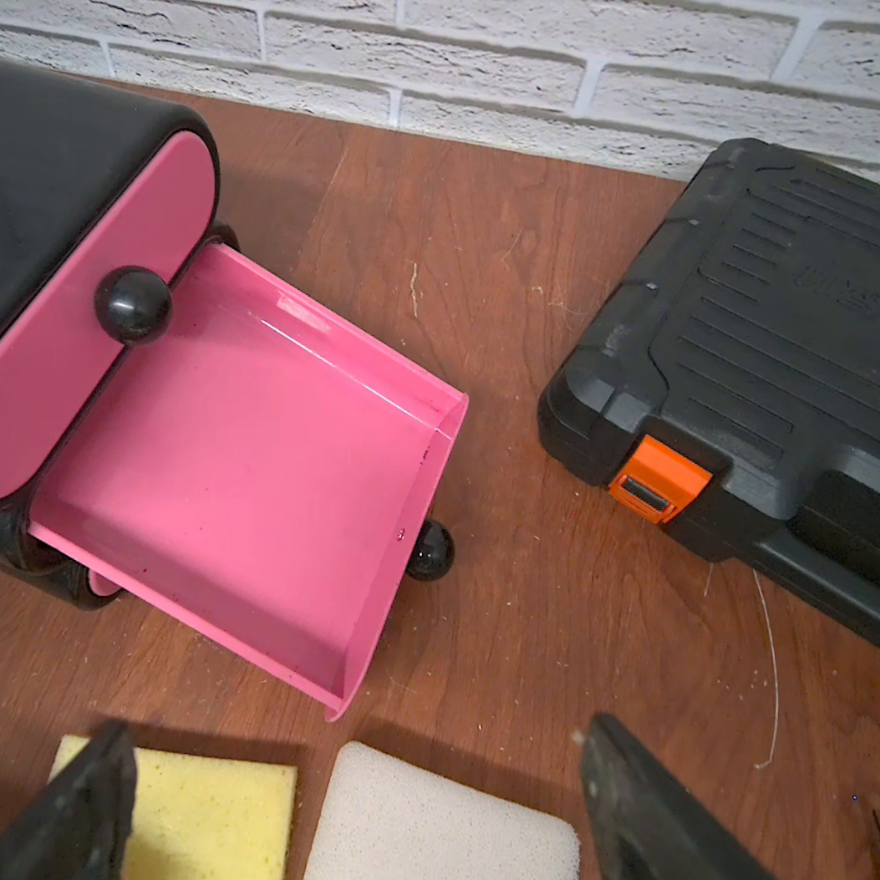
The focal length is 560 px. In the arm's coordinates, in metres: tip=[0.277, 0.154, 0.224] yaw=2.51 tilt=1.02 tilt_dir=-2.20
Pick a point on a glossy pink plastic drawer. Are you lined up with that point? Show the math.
Glossy pink plastic drawer: at (265, 459)
Spot straight below the gripper: (366, 788)
Gap right in the picture ≈ -0.055 m
Gap up in the picture ≈ 0.141 m
Picture right, in the arm's axes = (cos(yaw), sin(yaw)) = (cos(2.51), sin(2.51)) = (-0.807, 0.590)
Picture up, in the arm's axes = (-sin(yaw), cos(yaw)) = (-0.590, -0.807)
Move = gap right × picture right + gap up × picture up = -0.055 × (-0.807, 0.590) + 0.141 × (-0.590, -0.807) = (-0.039, -0.146) m
New position = tip + move = (0.277, 0.154) + (-0.039, -0.146) = (0.238, 0.008) m
Length of the move = √((-0.039)² + (-0.146)²) = 0.151 m
Lined up (within 0.02 m)? 0.151 ≥ 0.02, so no
